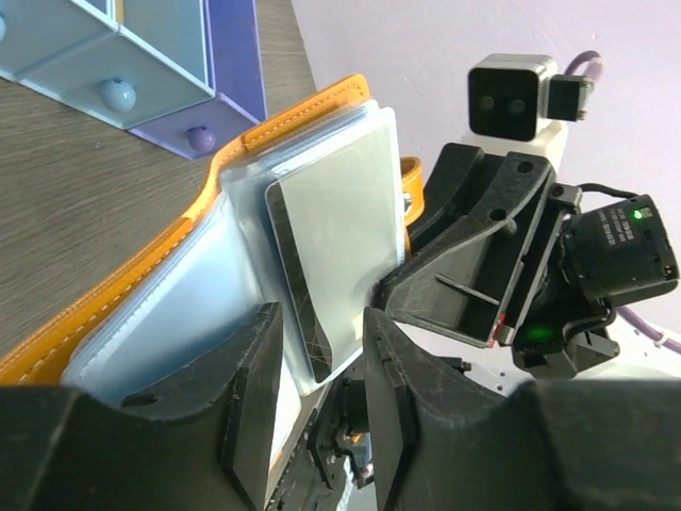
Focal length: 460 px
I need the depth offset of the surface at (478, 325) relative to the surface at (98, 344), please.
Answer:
Around 5.3 inches deeper.
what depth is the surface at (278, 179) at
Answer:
5.1 inches, roughly.
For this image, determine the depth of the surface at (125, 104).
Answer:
Its depth is about 10.1 inches.
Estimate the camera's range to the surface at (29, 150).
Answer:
9.4 inches or so.
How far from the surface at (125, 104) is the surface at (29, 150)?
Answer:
About 2.2 inches, straight-line.
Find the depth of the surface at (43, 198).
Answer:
It's 9.5 inches away.
